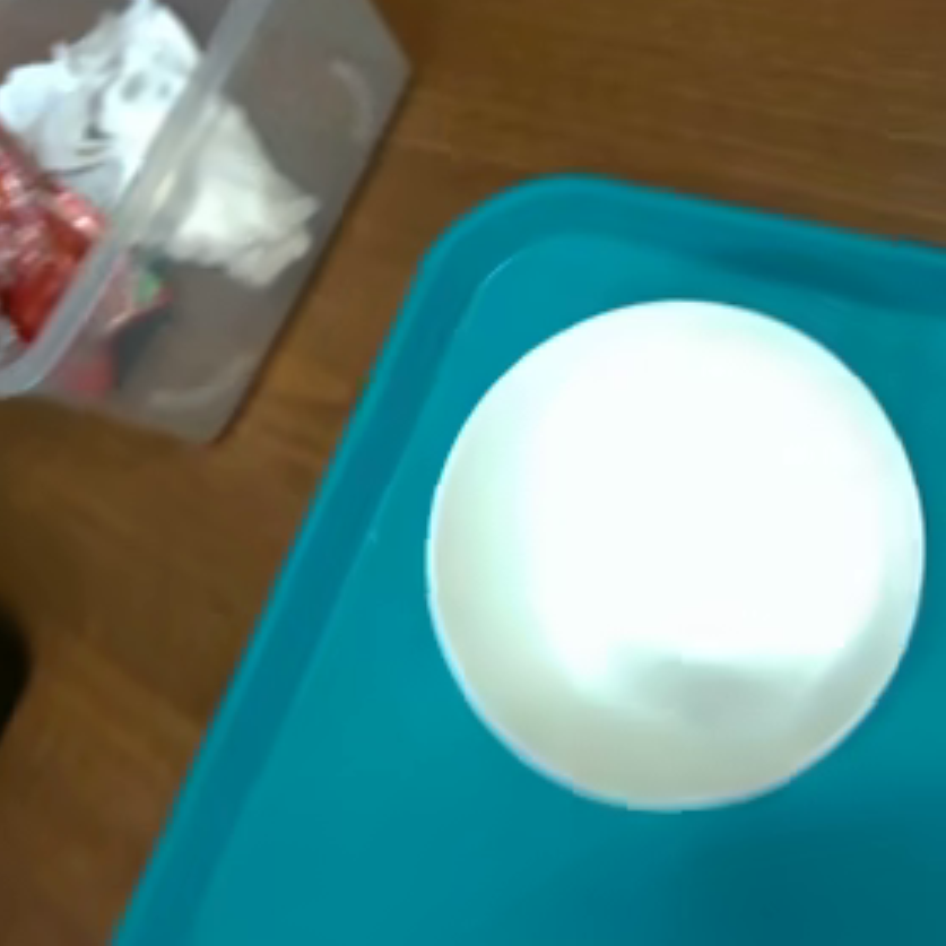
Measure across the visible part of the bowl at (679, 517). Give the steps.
True size: about 11.9 cm
Opposite edges: (674, 303), (674, 808)
Size in pixels = 808 - 303 = 505 px
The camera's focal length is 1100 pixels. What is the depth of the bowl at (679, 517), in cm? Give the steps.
Depth = focal length * true size / size in pixels = 1100 * 11.9 / 505 = 25.9 cm
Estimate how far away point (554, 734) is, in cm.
26.2
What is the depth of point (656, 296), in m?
0.337
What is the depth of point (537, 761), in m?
0.253
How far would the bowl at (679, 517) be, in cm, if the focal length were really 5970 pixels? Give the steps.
Depth = focal length * true size / size in pixels = 5970 * 11.9 / 505 = 140.7 cm
